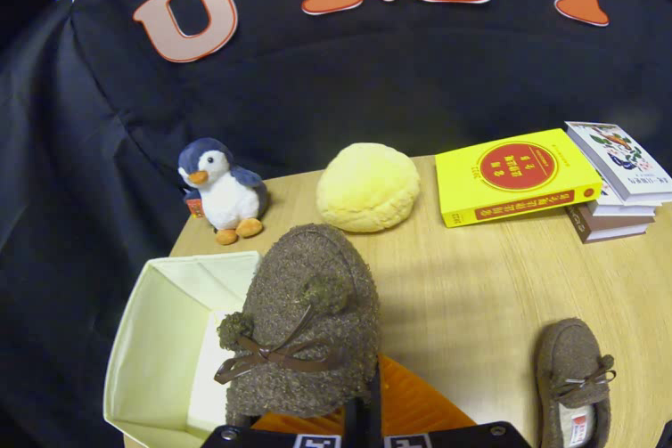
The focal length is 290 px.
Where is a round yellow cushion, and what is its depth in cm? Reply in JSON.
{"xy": [368, 185], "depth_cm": 41.3}
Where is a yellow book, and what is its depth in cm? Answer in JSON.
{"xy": [512, 175], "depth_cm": 41.9}
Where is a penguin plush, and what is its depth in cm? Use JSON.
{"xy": [222, 190], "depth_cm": 47.8}
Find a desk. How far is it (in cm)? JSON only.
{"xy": [482, 298], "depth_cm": 36.6}
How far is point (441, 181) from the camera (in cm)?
48.4
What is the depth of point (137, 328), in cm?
26.2
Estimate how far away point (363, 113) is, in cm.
58.8
